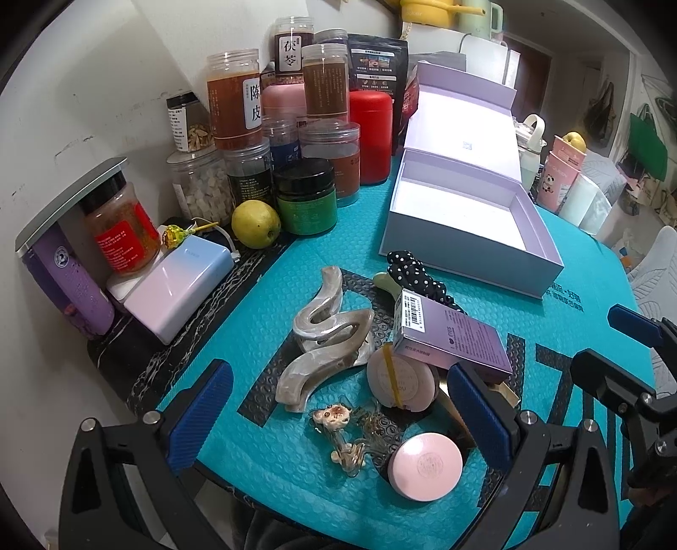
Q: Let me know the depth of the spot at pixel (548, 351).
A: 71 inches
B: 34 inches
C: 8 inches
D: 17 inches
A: C: 8 inches
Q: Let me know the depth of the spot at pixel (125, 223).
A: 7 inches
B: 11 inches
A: A: 7 inches
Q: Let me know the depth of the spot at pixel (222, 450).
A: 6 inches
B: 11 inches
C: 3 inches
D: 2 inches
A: A: 6 inches
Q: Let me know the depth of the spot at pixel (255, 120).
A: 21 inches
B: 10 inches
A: B: 10 inches
